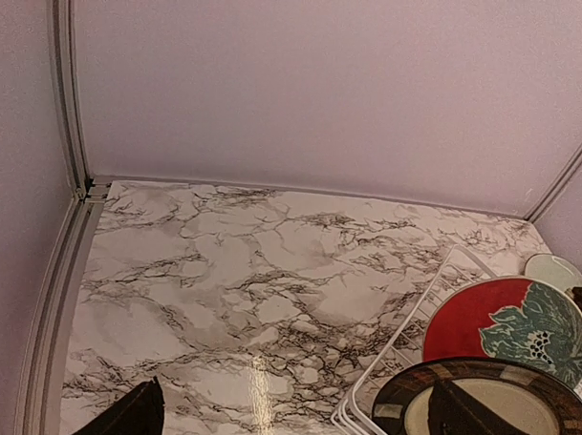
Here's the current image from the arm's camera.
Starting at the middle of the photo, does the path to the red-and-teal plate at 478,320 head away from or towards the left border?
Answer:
away from
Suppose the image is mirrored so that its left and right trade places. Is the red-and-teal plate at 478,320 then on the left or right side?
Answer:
left
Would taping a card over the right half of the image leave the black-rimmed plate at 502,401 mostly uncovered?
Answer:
no
